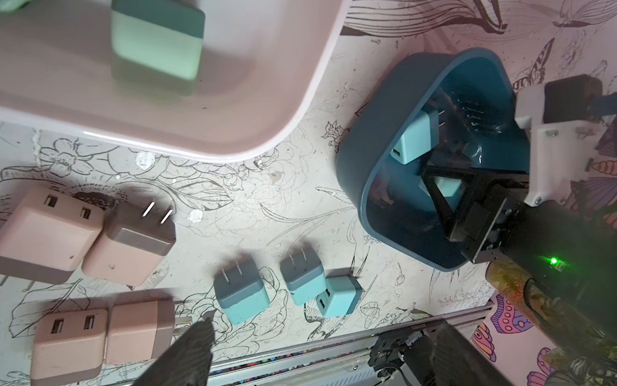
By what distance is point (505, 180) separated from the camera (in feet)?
0.77

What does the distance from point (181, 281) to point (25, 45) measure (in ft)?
0.61

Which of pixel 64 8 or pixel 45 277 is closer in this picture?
pixel 64 8

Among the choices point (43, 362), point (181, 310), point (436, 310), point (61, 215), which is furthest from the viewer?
point (436, 310)

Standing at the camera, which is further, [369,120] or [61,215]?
[369,120]

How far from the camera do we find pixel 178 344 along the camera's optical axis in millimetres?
86

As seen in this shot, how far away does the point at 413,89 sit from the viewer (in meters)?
0.20

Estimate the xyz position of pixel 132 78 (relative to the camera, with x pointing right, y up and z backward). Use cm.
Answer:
(-9.2, 5.7, -15.2)

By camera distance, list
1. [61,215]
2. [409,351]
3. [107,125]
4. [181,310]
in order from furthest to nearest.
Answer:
[409,351], [181,310], [61,215], [107,125]

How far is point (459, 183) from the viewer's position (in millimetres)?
284

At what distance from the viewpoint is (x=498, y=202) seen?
220 mm

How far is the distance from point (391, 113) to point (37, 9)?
0.21 meters

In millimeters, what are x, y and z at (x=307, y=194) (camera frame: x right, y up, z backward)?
(-1, -1, -275)

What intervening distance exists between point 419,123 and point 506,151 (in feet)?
0.47

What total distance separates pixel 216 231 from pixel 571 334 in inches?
22.50

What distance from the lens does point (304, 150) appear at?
0.25 meters

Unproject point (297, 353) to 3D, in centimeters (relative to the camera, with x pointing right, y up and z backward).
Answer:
(-1.5, -20.9, -40.5)

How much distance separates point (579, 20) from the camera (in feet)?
1.08

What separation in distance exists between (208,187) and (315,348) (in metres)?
0.30

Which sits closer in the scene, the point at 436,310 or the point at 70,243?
the point at 70,243

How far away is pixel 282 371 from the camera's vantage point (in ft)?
1.34

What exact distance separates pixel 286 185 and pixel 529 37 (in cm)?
32.2

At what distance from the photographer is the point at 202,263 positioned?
263 millimetres
